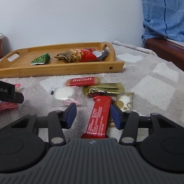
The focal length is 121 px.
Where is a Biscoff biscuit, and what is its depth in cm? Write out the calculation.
Pixel: (83, 81)
Opposite edges: (65, 83), (99, 80)
Size in the image = sqrt((99 - 65)^2 + (83 - 80)^2) = 34 px
True size ≈ 6.7 cm
Depth = focal length * true size / size in the image = 121 * 6.7 / 34 = 23.8 cm
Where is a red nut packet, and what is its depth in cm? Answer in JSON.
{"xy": [81, 55], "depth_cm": 29.3}
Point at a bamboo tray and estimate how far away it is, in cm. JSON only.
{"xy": [55, 70], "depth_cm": 27.1}
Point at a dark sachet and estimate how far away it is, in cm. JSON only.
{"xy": [101, 54], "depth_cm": 32.6}
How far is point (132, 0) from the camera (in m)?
0.631
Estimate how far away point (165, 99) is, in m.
0.201
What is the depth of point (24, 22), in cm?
64.5
